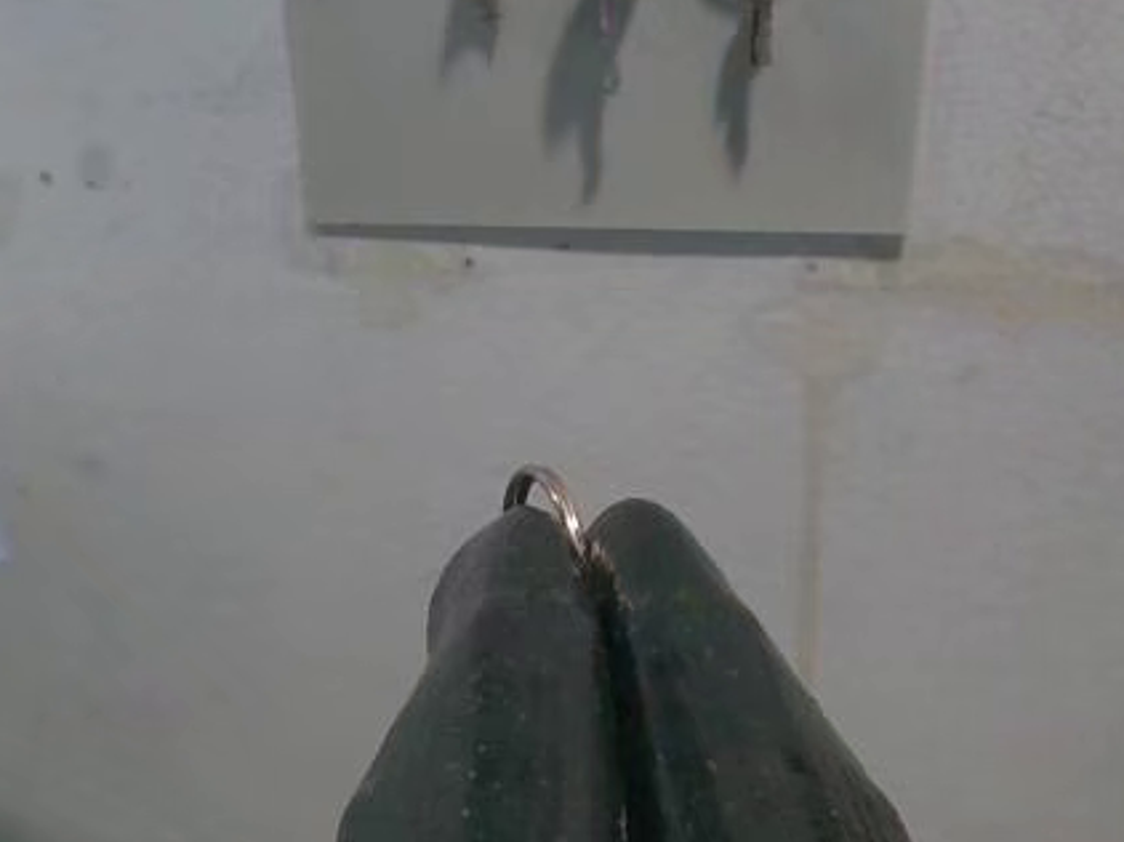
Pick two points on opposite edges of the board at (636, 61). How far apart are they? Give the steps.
True size ≈ 30.0 cm
Edges: (288, 61), (922, 61)
Size in pixels = 922 − 288 = 634 px
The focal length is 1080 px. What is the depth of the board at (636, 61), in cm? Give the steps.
Distance = focal length × true size / size in pixels = 1080 × 30.0 / 634 = 51.1 cm
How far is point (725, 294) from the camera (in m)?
0.496
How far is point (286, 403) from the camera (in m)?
0.631
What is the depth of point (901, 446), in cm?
48.8
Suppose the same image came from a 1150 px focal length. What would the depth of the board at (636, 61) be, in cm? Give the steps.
Distance = focal length × true size / size in pixels = 1150 × 30.0 / 634 = 54.4 cm
